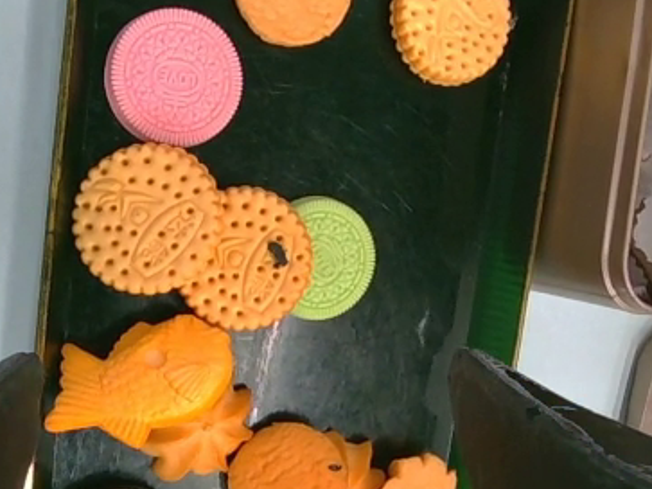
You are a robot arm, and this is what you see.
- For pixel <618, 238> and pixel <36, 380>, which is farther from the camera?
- Pixel <618, 238>, I'd say.
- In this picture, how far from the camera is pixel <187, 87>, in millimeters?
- 231 mm.
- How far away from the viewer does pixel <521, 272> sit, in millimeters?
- Depth: 283 mm.
